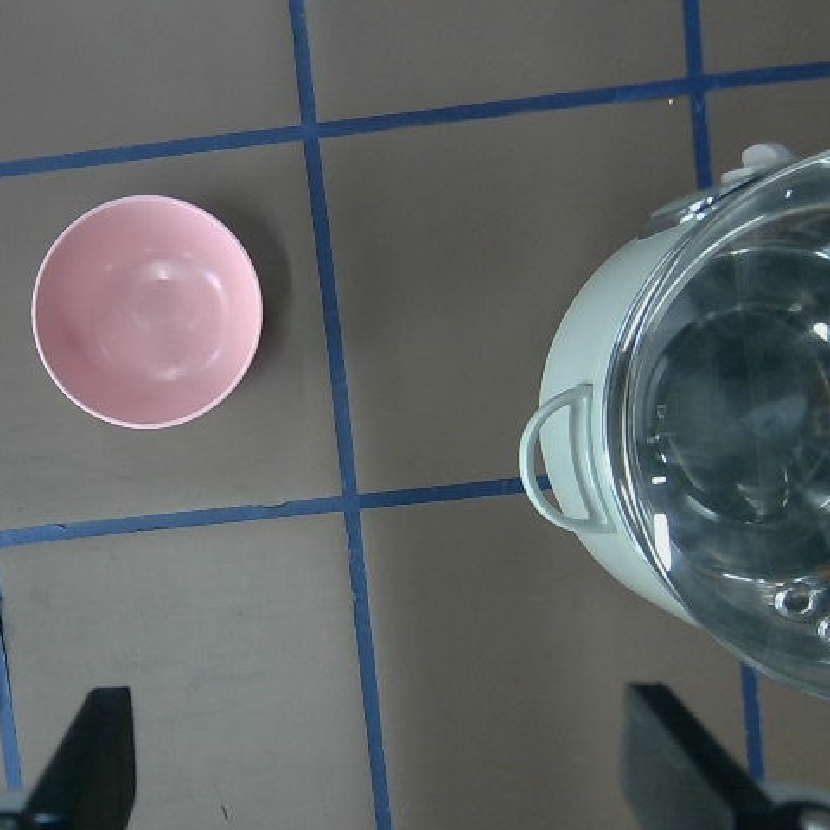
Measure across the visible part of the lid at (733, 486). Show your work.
Actual size ≈ 21.0 cm
Opposite edges: (733, 196), (733, 647)
Apparent size = 647 − 196 = 451 px
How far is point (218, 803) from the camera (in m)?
0.521
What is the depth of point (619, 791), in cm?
50.9
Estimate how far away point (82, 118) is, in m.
0.513
